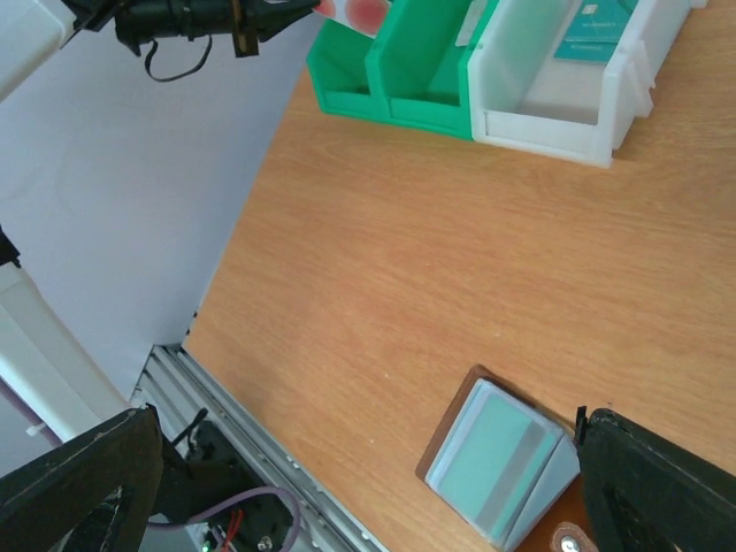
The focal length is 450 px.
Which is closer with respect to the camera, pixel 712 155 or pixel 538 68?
pixel 712 155

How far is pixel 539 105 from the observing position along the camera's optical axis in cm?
39.5

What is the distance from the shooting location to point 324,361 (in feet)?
1.58

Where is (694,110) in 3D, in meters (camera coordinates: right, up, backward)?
(0.234, 0.115, -0.317)

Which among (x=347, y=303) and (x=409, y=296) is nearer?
(x=409, y=296)

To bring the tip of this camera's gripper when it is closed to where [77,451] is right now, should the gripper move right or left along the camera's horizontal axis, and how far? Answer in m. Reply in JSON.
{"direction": "left", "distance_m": 0.048}

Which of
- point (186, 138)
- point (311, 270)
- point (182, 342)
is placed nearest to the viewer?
point (311, 270)

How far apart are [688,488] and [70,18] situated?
1.636ft

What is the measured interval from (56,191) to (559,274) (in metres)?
0.61

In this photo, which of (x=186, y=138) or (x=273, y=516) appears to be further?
(x=186, y=138)

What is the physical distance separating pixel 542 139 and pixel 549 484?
24.9cm

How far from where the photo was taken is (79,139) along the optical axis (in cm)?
58.0

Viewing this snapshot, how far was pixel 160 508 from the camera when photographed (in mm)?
415

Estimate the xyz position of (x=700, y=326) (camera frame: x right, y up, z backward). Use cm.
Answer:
(21.1, -3.3, -28.0)

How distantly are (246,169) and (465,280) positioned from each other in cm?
47.4

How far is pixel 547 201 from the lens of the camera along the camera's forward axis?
0.37 metres

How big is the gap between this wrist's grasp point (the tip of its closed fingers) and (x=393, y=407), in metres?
0.33

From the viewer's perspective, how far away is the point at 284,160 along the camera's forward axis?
0.64 meters

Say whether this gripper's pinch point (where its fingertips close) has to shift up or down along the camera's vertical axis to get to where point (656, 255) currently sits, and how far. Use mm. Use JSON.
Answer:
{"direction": "up", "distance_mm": 45}

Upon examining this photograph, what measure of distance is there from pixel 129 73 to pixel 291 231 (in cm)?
30.4

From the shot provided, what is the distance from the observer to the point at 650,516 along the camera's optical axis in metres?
0.07

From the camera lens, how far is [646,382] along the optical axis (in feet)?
0.95

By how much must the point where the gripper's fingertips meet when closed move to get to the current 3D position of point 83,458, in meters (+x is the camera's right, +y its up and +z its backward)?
(-0.046, 0.004, 0.024)

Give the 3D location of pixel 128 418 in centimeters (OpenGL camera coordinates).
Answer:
(-4.5, -2.8, -8.6)

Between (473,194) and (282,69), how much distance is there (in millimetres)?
468

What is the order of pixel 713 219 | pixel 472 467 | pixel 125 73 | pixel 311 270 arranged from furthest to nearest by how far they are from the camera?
pixel 125 73, pixel 311 270, pixel 472 467, pixel 713 219

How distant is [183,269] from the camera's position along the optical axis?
28.49 inches
